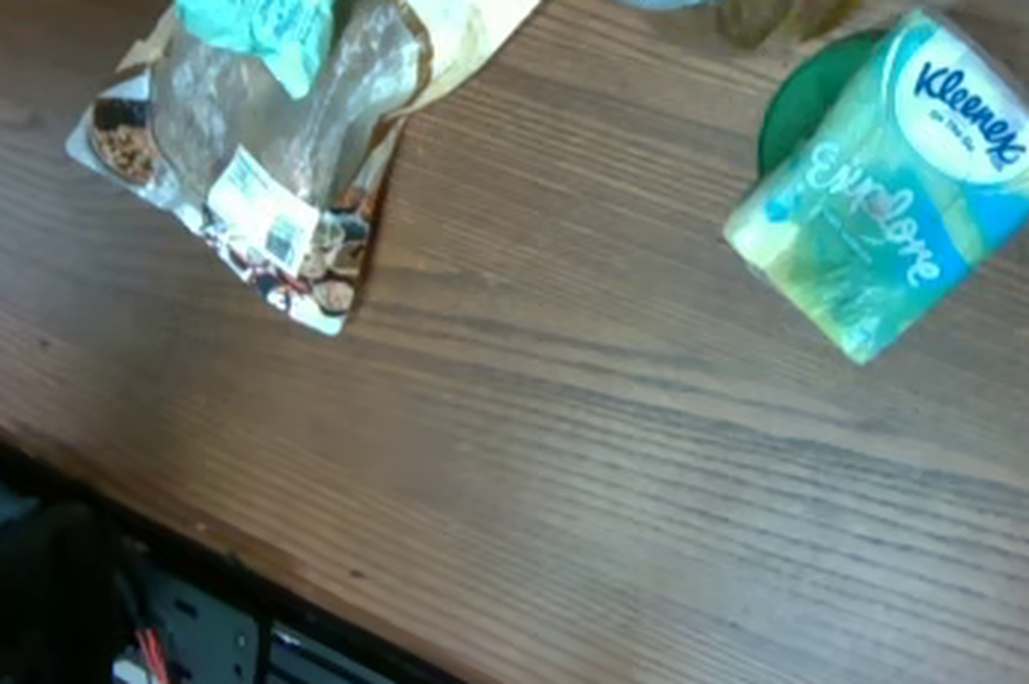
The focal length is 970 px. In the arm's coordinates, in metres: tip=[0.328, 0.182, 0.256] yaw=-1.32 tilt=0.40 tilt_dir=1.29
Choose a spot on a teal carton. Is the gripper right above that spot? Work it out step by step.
Teal carton: at (935, 162)
Going straight down, the gripper lands at: (841, 215)
Offset right in the picture ~ 0.021 m
Offset up in the picture ~ 0.015 m
Picture right, in the arm's axes = (cos(yaw), sin(yaw)) = (cos(-1.32), sin(-1.32)) = (0.248, -0.969)
Picture up, in the arm's axes = (-sin(yaw), cos(yaw)) = (0.969, 0.248)
Move = offset right * picture right + offset up * picture up = 0.021 * (0.248, -0.969) + 0.015 * (0.969, 0.248) = (0.020, -0.017) m
New position = tip + move = (0.328, 0.182) + (0.020, -0.017) = (0.348, 0.165) m
Distance to move = sqrt(0.020**2 + (-0.017)**2) = 0.026 m
Lined up (within 0.02 m)? 0.026 >= 0.02, so no
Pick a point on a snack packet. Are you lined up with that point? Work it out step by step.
Snack packet: at (260, 162)
Going straight down, the gripper lands at: (841, 215)
Offset right in the picture ~ -0.244 m
Offset up in the picture ~ -0.017 m, after correcting for the viewing angle (in raw pixels, the point is above the landing spot)
Picture right, in the arm's axes = (cos(yaw), sin(yaw)) = (cos(-1.32), sin(-1.32)) = (0.248, -0.969)
Picture up, in the arm's axes = (-sin(yaw), cos(yaw)) = (0.969, 0.248)
Move = offset right * picture right + offset up * picture up = -0.244 * (0.248, -0.969) + (-0.017) * (0.969, 0.248) = (-0.077, 0.232) m
New position = tip + move = (0.328, 0.182) + (-0.077, 0.232) = (0.251, 0.414) m
Distance to move = sqrt((-0.077)**2 + 0.232**2) = 0.244 m
Lined up (within 0.02 m)? 0.244 >= 0.02, so no
